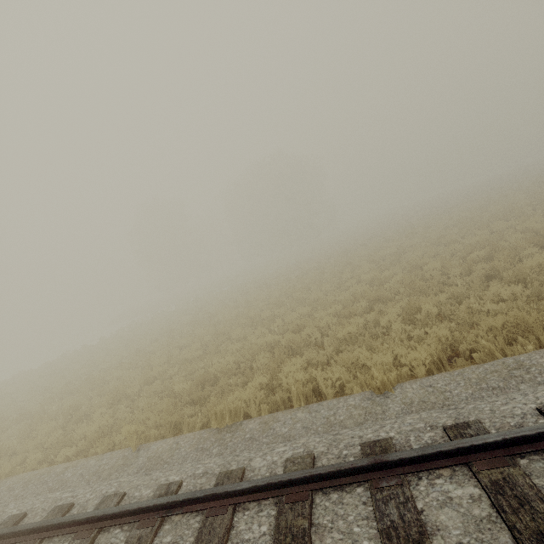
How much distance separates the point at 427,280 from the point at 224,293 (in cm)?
1949

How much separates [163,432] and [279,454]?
12.1 ft

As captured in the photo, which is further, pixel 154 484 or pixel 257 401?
pixel 257 401

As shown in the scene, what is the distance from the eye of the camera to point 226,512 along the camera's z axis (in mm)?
3412

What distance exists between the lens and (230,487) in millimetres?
3551

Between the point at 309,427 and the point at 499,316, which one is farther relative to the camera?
the point at 499,316

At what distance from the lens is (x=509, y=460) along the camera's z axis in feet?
9.27

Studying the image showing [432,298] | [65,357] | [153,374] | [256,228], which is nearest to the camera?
[432,298]

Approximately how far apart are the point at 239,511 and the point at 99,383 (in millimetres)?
12147

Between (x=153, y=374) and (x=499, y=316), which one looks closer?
(x=499, y=316)

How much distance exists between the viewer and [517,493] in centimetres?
253

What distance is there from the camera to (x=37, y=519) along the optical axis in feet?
15.3

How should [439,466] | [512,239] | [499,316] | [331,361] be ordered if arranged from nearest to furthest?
[439,466] → [499,316] → [331,361] → [512,239]

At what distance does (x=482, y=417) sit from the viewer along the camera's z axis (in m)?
3.48

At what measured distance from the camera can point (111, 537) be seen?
376cm

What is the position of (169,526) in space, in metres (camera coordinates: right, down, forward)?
(-1.35, 3.37, 3.60)

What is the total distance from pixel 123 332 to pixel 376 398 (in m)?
26.9

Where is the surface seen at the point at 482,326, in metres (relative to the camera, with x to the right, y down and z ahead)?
(4.49, 1.17, 5.80)

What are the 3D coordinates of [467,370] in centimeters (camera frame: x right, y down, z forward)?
(332, 167, 463)

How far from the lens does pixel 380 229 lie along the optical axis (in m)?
30.7
